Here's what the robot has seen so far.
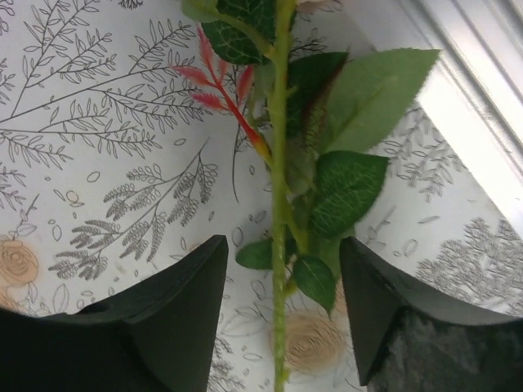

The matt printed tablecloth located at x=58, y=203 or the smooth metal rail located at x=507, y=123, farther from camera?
That would be the matt printed tablecloth.

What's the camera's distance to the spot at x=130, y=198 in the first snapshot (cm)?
It's roughly 17.2 centimeters from the lens.

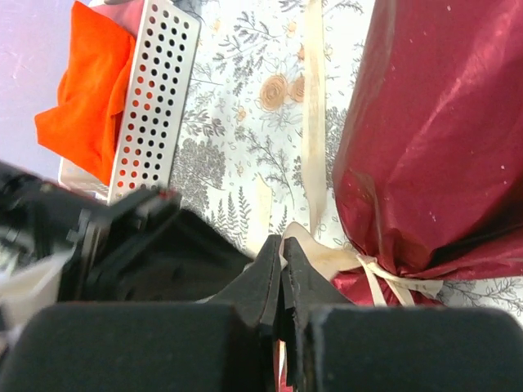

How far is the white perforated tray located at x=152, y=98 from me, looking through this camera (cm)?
About 46.7 centimeters from the camera.

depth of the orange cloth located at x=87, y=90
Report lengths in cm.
Roughly 47.1 centimeters.

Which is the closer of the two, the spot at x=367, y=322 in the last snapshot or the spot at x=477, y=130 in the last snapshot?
The nearer one is the spot at x=367, y=322 in the last snapshot.

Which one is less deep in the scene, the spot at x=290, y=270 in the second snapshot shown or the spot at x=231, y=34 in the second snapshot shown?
The spot at x=290, y=270 in the second snapshot shown is nearer the lens.

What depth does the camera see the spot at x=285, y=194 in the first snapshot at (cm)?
14.7 centimeters.

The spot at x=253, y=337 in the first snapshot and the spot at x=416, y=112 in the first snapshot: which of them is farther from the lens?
The spot at x=253, y=337 in the first snapshot is more distant.

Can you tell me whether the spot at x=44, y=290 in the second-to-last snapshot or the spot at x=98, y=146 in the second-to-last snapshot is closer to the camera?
The closer one is the spot at x=98, y=146 in the second-to-last snapshot.

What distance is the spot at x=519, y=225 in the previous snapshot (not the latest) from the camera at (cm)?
14.4 centimeters or so.

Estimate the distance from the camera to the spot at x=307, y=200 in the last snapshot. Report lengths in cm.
Somewhere near 34.0 centimeters.

